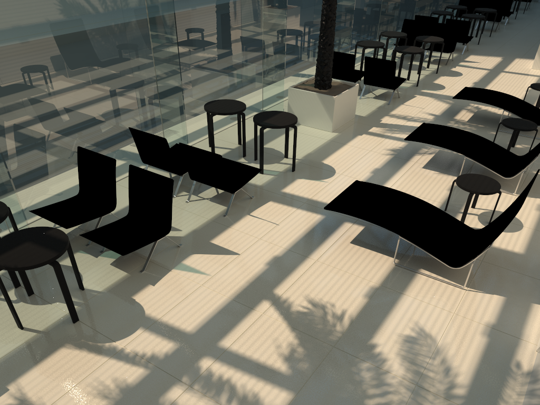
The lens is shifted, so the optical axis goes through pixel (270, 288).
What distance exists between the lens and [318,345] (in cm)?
441

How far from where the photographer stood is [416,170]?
7456 mm

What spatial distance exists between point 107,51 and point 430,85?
26.6ft

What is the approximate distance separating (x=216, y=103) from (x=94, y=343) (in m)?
4.79

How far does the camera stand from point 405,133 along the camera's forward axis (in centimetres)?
868

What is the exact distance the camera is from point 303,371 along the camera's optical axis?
4159mm

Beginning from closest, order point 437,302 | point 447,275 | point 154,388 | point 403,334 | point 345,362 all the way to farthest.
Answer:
1. point 154,388
2. point 345,362
3. point 403,334
4. point 437,302
5. point 447,275

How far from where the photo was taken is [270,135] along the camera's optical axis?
8.50 meters

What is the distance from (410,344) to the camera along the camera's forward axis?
14.6 feet

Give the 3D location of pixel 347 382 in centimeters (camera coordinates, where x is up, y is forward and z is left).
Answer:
(-83, 407, -69)

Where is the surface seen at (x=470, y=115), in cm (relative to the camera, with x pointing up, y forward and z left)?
(358, 953, -415)

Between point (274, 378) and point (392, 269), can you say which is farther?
point (392, 269)

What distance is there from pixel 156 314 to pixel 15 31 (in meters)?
3.50

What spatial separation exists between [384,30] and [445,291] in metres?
10.5

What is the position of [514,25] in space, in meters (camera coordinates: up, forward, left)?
(9.98, 17.44, -9.27)

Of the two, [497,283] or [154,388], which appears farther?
[497,283]

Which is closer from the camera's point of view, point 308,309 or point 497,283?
point 308,309

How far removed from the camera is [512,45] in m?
14.7

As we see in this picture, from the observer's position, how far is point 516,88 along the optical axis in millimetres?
11030

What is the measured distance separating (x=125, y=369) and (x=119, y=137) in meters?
4.02

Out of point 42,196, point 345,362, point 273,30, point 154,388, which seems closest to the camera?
point 154,388

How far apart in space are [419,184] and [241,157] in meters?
2.91

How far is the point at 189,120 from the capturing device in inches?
307
